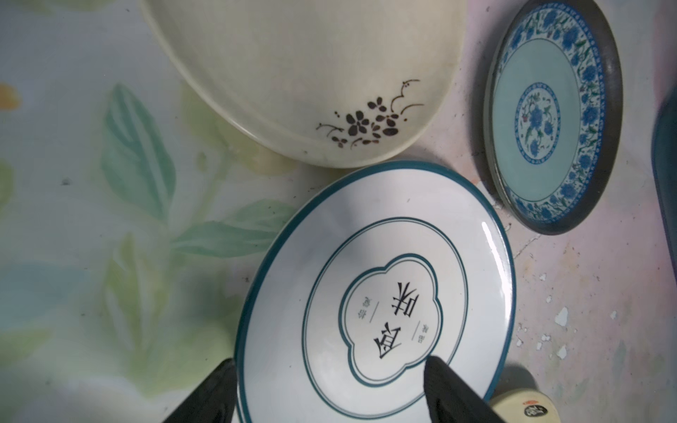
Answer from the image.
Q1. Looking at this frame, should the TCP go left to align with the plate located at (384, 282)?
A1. no

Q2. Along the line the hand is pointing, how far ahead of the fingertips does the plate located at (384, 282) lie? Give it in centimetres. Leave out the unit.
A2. 5.1

